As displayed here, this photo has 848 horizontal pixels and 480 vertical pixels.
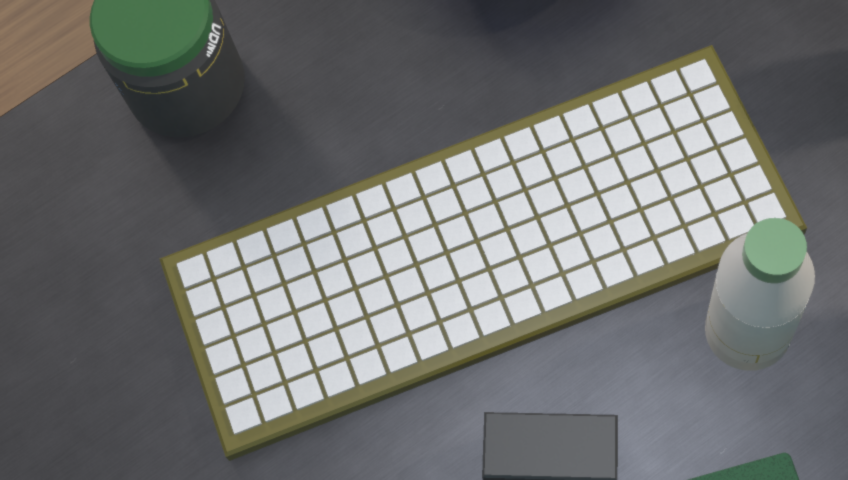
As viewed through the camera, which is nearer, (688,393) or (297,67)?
(688,393)

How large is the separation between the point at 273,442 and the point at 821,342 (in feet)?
1.040

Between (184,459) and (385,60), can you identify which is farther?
(385,60)

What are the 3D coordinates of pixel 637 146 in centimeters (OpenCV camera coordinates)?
(12.7, -5.6, 91.3)

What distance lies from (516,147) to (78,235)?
0.273 meters

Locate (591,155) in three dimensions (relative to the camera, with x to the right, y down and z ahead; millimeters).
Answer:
(99, -50, 910)

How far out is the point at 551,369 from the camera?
88.3 cm

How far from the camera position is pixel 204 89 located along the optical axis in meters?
0.911

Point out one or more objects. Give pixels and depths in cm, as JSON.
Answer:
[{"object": "keyboard", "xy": [472, 250], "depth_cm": 89.5}, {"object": "jar", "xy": [169, 62], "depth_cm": 87.4}]

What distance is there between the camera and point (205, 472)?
0.880 meters

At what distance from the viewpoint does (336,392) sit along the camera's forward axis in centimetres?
87.2

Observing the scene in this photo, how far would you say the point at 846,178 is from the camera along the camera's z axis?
0.908 m

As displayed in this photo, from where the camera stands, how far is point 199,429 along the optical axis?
89.0 centimetres

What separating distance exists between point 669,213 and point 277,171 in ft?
0.787

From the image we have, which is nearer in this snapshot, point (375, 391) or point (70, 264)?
point (375, 391)

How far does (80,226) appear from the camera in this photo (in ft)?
3.097

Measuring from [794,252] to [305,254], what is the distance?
0.295 m

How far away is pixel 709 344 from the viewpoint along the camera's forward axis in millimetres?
877
